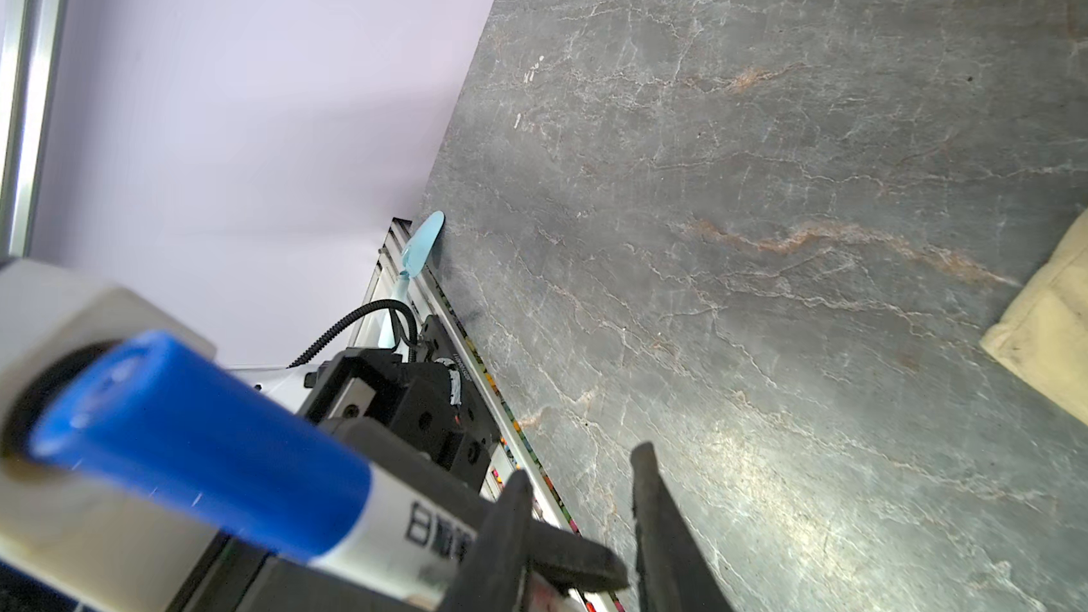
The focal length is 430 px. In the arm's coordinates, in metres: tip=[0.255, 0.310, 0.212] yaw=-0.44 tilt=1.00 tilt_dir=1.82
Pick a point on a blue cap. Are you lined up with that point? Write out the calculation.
Blue cap: at (153, 423)
Where the gripper would land if lowered straight down: (578, 494)
Offset right in the picture ≈ 0.011 m (as if seen from straight overhead; perspective puts the point's pixel left of the landing spot)
Offset up in the picture ≈ 0.021 m
Picture right, in the arm's axes = (cos(yaw), sin(yaw)) = (cos(-0.44), sin(-0.44)) = (0.905, -0.426)
Picture up, in the arm's axes = (-sin(yaw), cos(yaw)) = (0.426, 0.905)
Move = offset right · picture right + offset up · picture up = 0.011 · (0.905, -0.426) + 0.021 · (0.426, 0.905) = (0.019, 0.014) m
Target = tip + move = (0.255, 0.310) + (0.019, 0.014) = (0.274, 0.324) m
Distance to move = √(0.019² + 0.014²) = 0.024 m
Lined up (within 0.02 m)? 0.024 ≥ 0.02, so no
